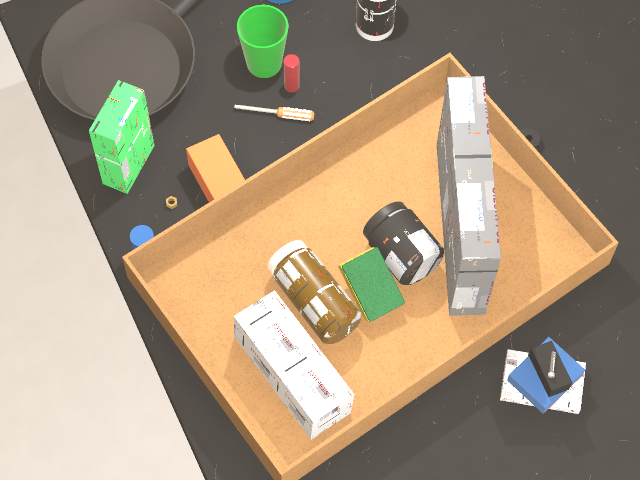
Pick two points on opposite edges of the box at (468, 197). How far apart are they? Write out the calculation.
True span ≈ 34.7 cm
Edges: (459, 77), (477, 314)
Span in the image = √((477 − 459)² + (314 − 77)²) = 238 px
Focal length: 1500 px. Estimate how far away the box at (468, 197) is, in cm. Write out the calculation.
Depth = focal length × true span / span in the image = 1500 × 34.7 / 238 = 218.7 cm
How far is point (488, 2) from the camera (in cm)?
245.6
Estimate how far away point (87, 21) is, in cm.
241.4
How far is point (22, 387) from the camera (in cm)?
285.1
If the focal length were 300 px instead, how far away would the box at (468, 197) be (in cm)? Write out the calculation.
Depth = focal length × true span / span in the image = 300 × 34.7 / 238 = 43.7 cm
